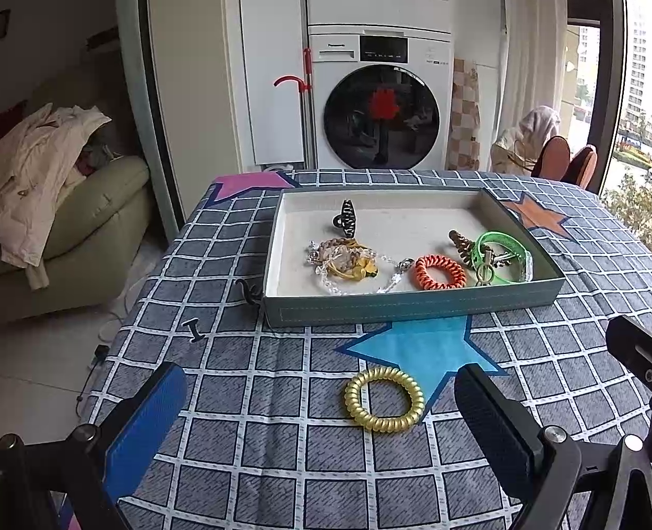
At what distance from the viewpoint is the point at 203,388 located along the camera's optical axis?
0.222m

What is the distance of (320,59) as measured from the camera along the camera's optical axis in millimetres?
1076

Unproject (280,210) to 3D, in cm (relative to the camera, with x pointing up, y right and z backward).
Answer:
(6.5, -5.4, -37.8)

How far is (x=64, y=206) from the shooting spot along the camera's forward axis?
2.419 feet

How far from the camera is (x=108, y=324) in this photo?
992 millimetres

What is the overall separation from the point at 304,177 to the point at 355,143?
856 mm

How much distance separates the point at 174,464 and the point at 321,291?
0.197 meters

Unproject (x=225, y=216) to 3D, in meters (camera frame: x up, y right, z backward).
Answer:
(0.069, -0.142, -0.441)

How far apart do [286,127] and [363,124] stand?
0.323 metres

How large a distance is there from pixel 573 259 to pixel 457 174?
0.907 feet

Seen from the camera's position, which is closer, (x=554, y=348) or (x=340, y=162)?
(x=554, y=348)

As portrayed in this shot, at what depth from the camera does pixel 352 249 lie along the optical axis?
334mm

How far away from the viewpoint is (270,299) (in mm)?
249

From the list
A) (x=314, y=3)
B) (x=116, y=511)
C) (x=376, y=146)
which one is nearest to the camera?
(x=116, y=511)

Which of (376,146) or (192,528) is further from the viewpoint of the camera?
(376,146)

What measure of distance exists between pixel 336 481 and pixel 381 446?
3.8cm

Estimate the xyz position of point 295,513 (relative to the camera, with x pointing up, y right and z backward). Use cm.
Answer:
(-14.4, -1.7, -14.7)

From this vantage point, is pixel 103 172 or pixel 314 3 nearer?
pixel 103 172

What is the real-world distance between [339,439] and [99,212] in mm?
907

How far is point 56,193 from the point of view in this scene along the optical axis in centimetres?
73.1

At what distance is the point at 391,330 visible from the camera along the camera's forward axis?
0.866ft

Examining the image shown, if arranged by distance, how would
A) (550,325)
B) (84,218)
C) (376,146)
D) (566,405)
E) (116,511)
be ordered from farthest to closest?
(376,146), (84,218), (550,325), (566,405), (116,511)

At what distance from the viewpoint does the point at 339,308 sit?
255 mm
